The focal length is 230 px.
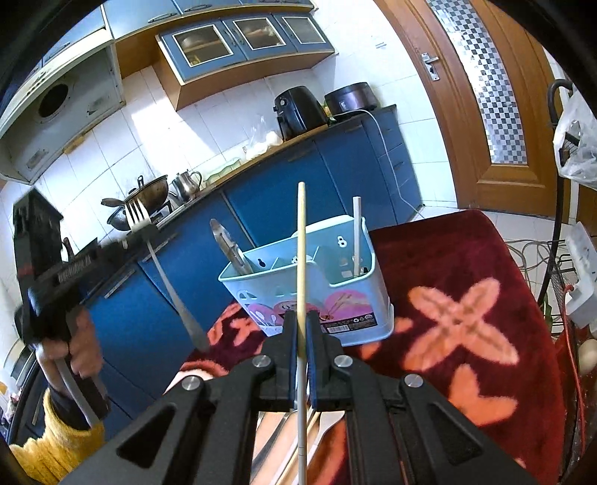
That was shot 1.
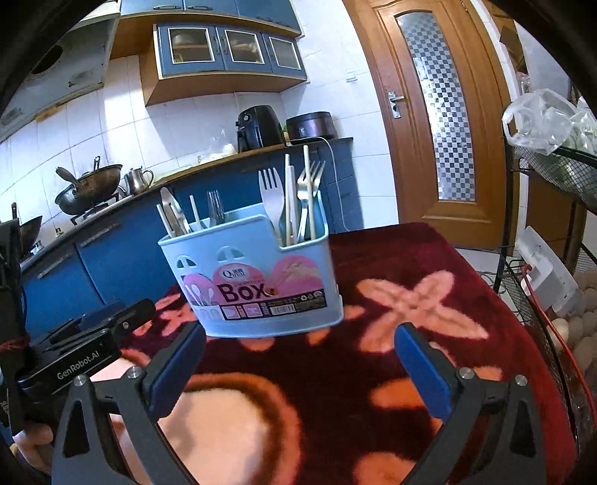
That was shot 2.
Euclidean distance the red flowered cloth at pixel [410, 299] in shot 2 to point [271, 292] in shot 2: 0.17 m
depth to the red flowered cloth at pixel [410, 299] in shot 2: 0.25 m
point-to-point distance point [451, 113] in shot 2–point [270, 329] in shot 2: 1.45 m
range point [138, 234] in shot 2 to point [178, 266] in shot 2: 0.52 m
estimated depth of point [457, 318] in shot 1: 0.22 m
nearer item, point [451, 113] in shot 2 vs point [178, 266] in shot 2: Point [178, 266] in shot 2
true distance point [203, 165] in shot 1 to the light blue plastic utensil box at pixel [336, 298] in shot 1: 1.20 m
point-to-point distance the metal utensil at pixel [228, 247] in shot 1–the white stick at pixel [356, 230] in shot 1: 0.18 m
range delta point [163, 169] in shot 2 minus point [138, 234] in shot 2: 0.43 m
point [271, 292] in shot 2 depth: 0.23 m
